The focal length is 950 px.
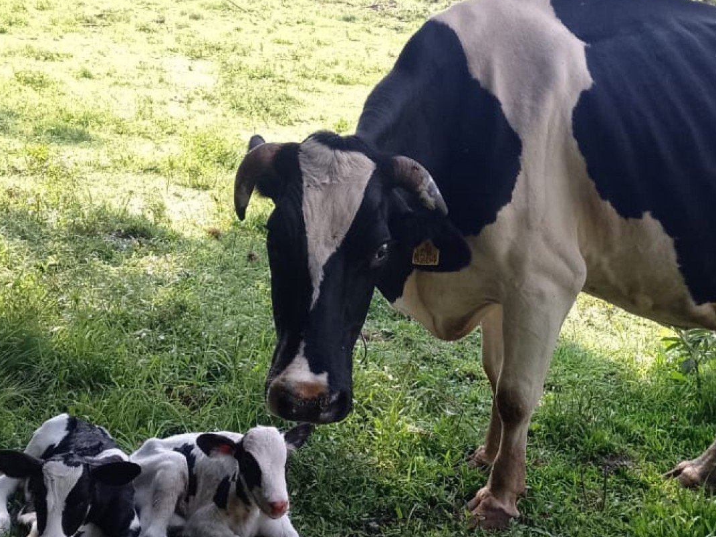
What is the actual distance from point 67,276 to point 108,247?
64 cm

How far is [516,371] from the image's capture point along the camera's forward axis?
375 cm

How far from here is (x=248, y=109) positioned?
11.2 meters

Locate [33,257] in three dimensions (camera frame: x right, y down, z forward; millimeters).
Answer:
(-2042, -66, 6007)

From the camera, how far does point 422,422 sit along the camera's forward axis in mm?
4716

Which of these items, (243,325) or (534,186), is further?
(243,325)

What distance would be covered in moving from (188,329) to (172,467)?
1.71m

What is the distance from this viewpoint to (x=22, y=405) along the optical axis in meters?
4.39

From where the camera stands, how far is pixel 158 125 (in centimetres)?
1006

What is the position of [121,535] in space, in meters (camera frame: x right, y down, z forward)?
(-0.82, 0.93, 3.30)

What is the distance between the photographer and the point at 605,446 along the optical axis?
4.71m

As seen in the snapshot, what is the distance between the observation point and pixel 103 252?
21.0 feet

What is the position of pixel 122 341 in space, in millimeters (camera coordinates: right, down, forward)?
(-1223, 380, 4953)

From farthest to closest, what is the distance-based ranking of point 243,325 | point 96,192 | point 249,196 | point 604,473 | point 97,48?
point 97,48 > point 96,192 > point 243,325 > point 604,473 > point 249,196

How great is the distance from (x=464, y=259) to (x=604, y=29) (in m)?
1.13

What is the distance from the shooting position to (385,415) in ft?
15.1

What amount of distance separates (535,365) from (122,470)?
63.4 inches

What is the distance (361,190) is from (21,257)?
351 cm

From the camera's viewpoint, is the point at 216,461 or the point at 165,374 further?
the point at 165,374

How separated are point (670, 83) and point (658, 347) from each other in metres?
2.63

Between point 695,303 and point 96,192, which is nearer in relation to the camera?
point 695,303

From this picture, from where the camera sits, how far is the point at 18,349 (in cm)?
464

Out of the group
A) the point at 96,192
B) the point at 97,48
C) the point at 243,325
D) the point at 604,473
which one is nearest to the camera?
the point at 604,473
